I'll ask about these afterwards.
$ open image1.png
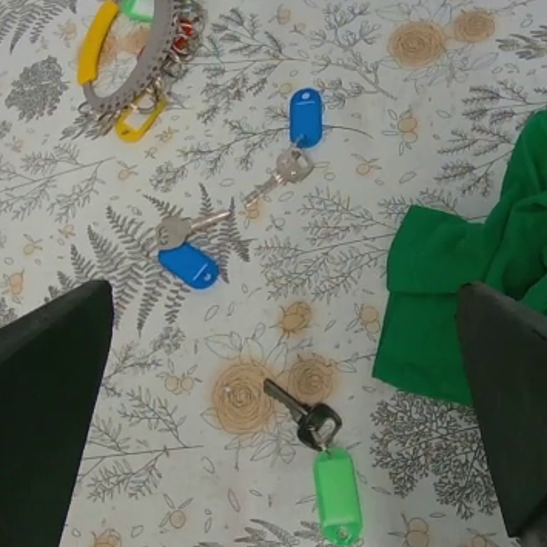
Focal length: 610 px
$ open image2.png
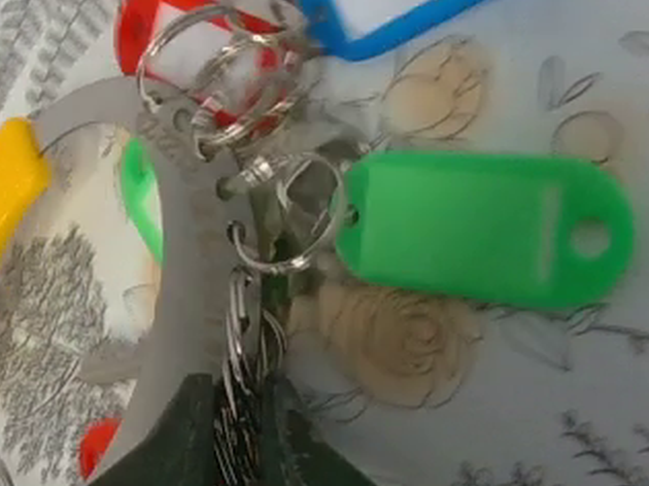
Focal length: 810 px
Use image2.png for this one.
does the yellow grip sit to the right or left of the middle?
left
